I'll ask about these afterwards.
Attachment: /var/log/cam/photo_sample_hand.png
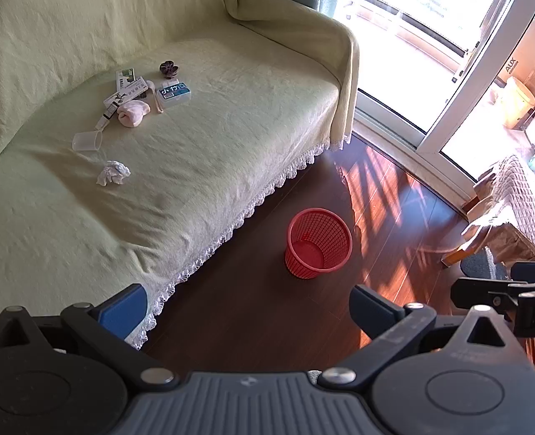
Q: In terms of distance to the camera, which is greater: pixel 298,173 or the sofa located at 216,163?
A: pixel 298,173
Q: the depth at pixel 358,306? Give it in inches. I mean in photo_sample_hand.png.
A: 4.9 in
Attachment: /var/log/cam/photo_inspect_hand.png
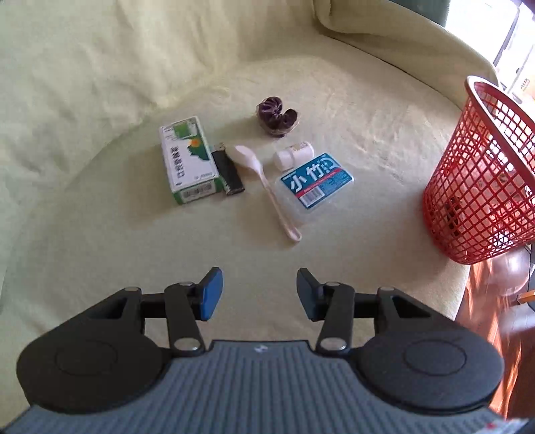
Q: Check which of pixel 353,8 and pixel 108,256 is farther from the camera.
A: pixel 353,8
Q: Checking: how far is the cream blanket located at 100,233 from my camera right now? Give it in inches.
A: 10.7 in
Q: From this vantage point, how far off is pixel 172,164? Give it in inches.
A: 10.9 in
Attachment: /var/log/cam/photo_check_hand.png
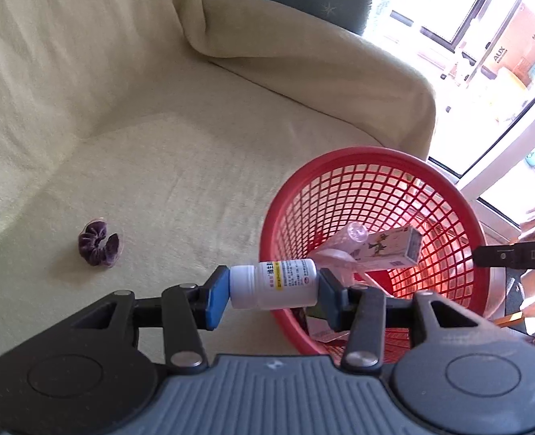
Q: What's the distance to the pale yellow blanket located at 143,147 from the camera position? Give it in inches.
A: 16.9 in
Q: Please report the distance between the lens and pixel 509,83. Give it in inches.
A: 58.2 in
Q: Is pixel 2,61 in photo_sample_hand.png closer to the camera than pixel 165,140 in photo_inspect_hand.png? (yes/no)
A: no
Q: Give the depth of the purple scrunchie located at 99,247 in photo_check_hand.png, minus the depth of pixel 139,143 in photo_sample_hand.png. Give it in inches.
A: -15.2 in
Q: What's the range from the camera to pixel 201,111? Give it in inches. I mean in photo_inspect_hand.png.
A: 14.2 in
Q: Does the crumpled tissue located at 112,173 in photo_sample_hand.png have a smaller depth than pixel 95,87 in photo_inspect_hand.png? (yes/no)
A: no
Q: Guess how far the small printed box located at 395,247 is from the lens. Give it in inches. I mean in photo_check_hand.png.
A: 11.3 in
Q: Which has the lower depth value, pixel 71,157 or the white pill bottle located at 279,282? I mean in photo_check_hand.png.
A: the white pill bottle located at 279,282
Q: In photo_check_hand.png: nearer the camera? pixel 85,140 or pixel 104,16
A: pixel 104,16
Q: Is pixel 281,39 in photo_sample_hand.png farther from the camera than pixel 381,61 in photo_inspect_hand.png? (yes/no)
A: yes
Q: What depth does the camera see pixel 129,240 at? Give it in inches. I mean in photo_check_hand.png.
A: 14.2 in
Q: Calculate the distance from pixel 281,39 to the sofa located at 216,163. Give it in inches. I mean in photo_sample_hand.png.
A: 24.0 in
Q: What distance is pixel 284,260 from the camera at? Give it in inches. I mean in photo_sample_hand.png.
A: 41.6 in
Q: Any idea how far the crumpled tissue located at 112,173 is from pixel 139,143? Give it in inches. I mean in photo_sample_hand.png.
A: 4.5 in
